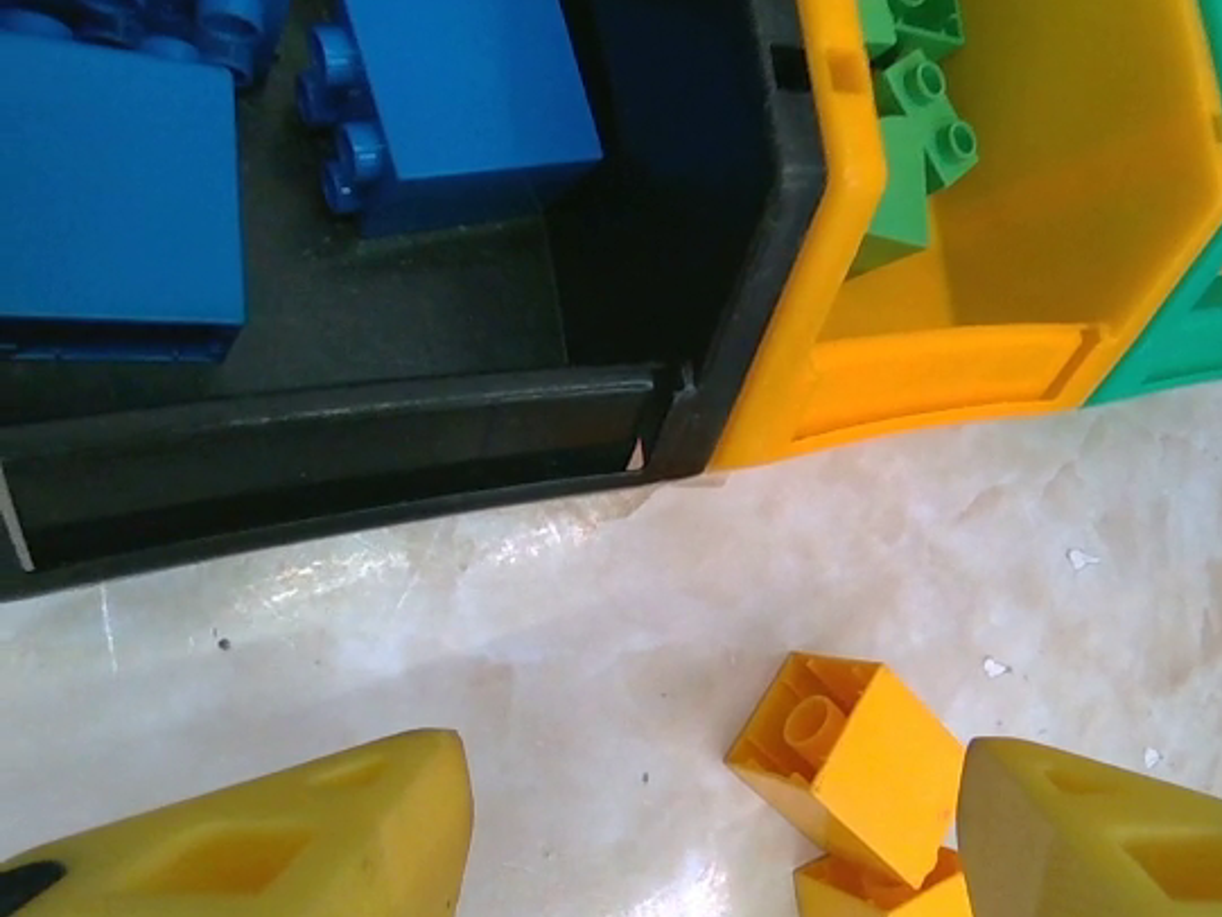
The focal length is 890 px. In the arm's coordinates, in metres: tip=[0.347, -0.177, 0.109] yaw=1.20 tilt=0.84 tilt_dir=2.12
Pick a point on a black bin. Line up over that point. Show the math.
Black bin: pixel (337, 448)
Where the gripper would land: (439, 703)
Offset right in the picture ≈ -0.031 m
Offset up in the picture ≈ 0.041 m
Picture right, in the arm's axes = (cos(yaw), sin(yaw)) = (cos(1.20), sin(1.20)) = (0.362, 0.932)
Picture up, in the arm's axes = (-sin(yaw), cos(yaw)) = (-0.932, 0.362)
Move = offset right × picture right + offset up × picture up = -0.031 × (0.362, 0.932) + 0.041 × (-0.932, 0.362) = (-0.049, -0.014) m
New position = tip + move = (0.347, -0.177) + (-0.049, -0.014) = (0.298, -0.191) m
Distance to move = √((-0.049)² + (-0.014)²) = 0.051 m
Already lined up (within 0.02 m)? 0.051 ≥ 0.02, so no
